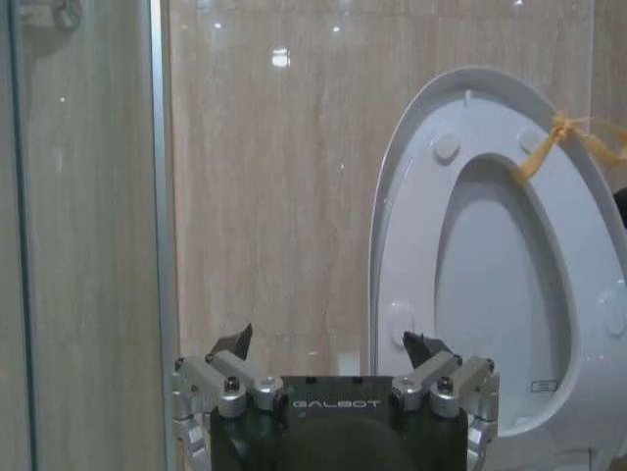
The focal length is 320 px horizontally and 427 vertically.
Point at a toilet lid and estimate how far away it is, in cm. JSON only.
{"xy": [471, 254], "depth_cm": 53.0}
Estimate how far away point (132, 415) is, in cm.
71.2
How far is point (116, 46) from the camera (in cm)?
69.1
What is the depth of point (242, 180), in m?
0.780
